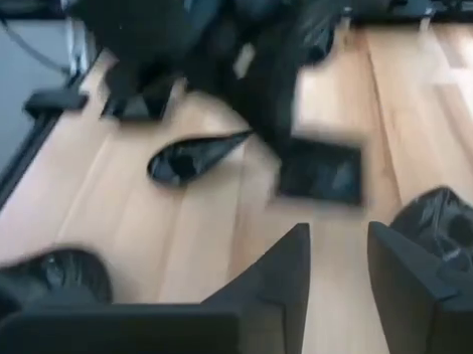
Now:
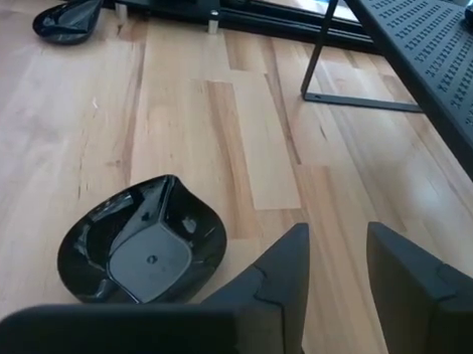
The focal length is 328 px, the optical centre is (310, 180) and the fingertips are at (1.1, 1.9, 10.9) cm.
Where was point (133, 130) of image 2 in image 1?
[386, 139]
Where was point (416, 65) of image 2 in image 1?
out of view
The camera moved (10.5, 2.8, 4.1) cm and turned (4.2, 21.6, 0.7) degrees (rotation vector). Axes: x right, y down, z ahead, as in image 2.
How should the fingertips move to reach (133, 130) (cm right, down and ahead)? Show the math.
In image 1: (386, 139)
Lens distortion: small
Without the rotation = (386, 139) rotated by (-4.2, -21.6, -0.7) degrees = (260, 164)
Disparity in x = 260 − 133 = 127 px
Pixels from centre = 260 − 310 = -50 px
Depth = (focal length × move right − pixels from centre × move ahead) ÷ disparity = (328 × 10.5 − (-50) × 4.1) ÷ 127 = (3444 − (-205)) ÷ 127 = 3649 ÷ 127 = 28.7 cm
Right of the camera = (x − centre x) × depth ÷ focal length = (133 − 310) × 28.7 ÷ 328 = -15.5 cm
Down from the camera = (y − centre y) × depth ÷ focal length = (130 − 180) × 28.7 ÷ 328 = -4.4 cm
From the fingertips = (right, down, depth) − fingertips = (-15.5, -4.4, 28.7) − (1.1, 1.9, 10.9) = (-16.6, -6.3, 17.8) cm
Would the fingertips close on that exact spot? no
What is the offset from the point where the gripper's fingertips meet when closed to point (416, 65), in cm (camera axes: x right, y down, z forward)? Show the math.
In image 1: out of view, so can't triangulate
Depth ≈ 21.0 cm
Right of the camera = (x − centre x) × depth ÷ focal length = (416 − 310) × 21.0 ÷ 328 = 6.8 cm
Down from the camera = (y − centre y) × depth ÷ focal length = (65 − 180) × 21.0 ÷ 328 = -7.4 cm
From the fingertips = (right, down, depth) − fingertips = (6.8, -7.4, 21.0) − (1.1, 1.9, 10.9) = (5.7, -9.3, 10.1) cm
Would the fingertips close on that exact spot? no
